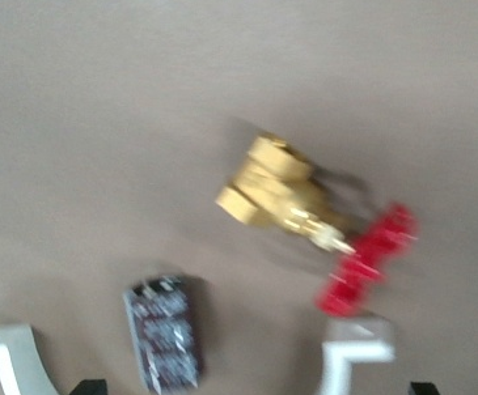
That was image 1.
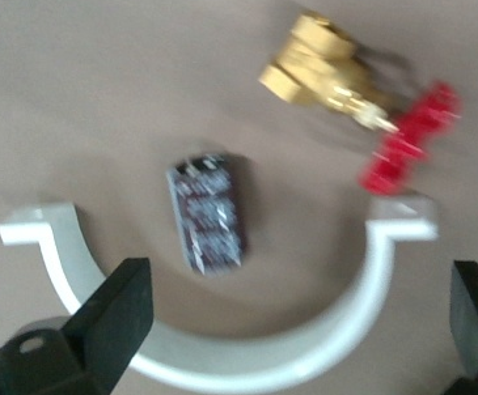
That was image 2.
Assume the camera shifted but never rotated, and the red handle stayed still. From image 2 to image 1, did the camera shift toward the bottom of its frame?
No.
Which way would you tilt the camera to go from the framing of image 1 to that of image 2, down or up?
Down.
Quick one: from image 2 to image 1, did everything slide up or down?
Down.
